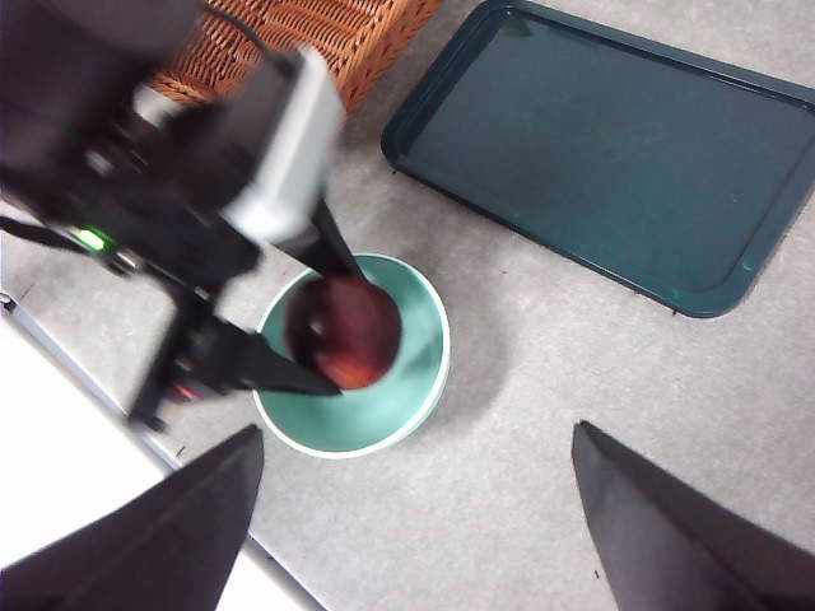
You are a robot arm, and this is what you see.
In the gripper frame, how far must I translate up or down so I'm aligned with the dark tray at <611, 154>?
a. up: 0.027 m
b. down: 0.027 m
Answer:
a
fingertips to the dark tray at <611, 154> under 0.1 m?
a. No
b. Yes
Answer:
a
